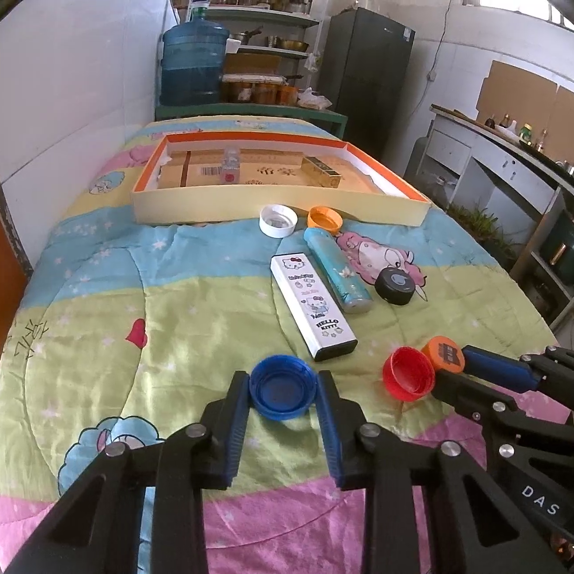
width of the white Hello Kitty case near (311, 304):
0.028 m
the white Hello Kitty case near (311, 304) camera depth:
0.156 m
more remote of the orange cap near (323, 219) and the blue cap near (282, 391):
The orange cap
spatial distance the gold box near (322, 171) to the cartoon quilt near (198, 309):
0.233 m
